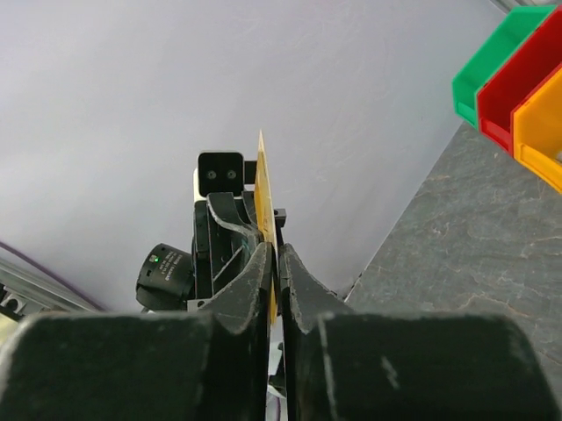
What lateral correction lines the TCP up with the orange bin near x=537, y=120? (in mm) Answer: right by 320mm
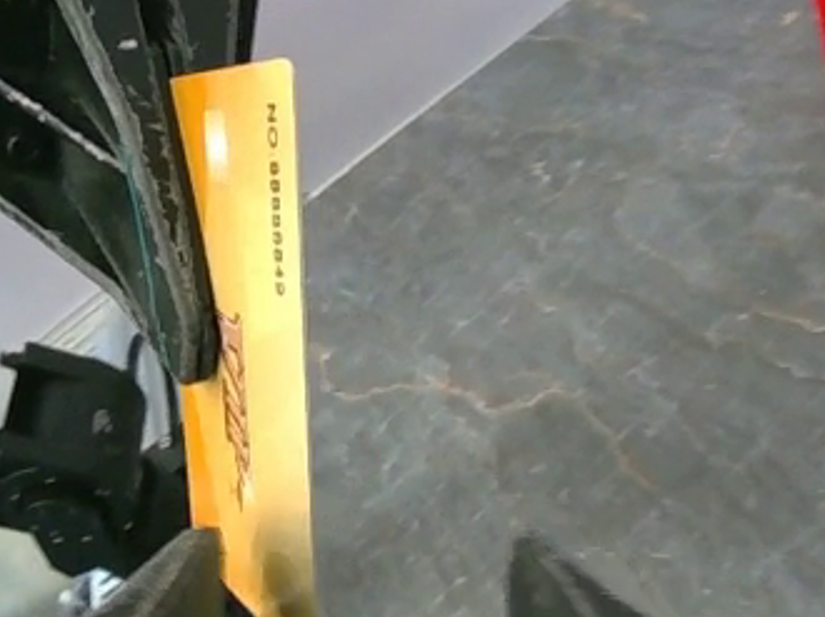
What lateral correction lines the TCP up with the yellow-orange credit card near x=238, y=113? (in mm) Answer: left by 16mm
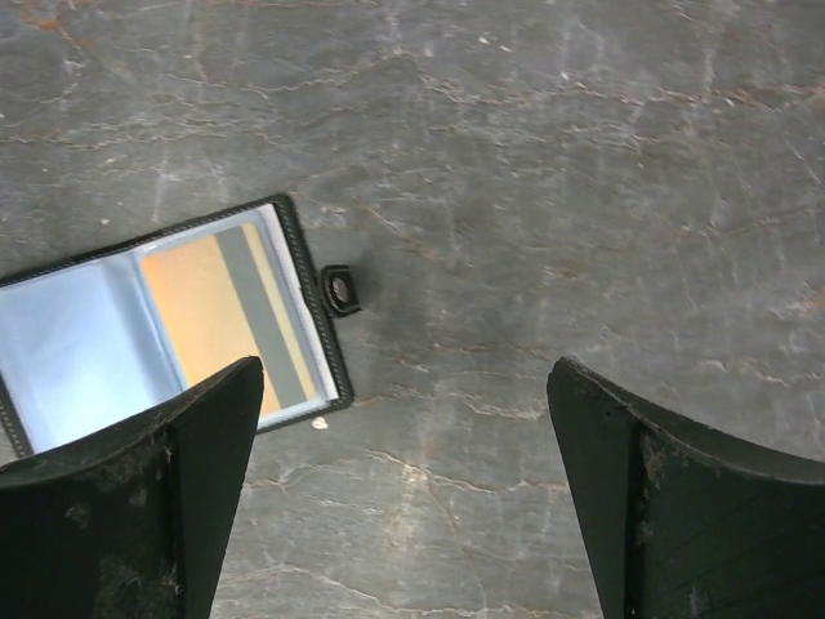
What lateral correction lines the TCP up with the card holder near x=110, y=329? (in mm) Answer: left by 132mm
